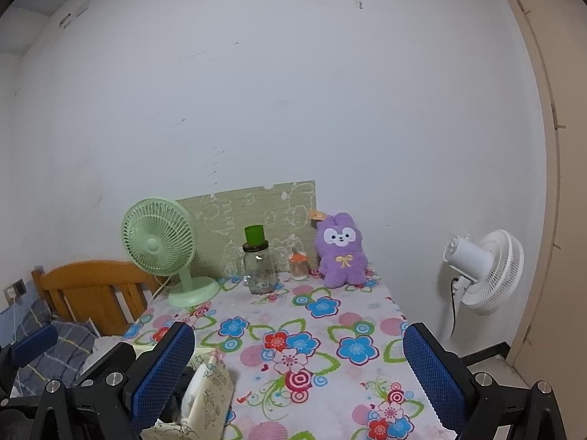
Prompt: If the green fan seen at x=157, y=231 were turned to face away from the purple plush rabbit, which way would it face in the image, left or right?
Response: left

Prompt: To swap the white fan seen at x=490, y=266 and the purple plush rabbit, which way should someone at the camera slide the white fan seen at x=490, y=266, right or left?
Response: left

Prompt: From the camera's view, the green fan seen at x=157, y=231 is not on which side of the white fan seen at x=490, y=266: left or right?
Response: right

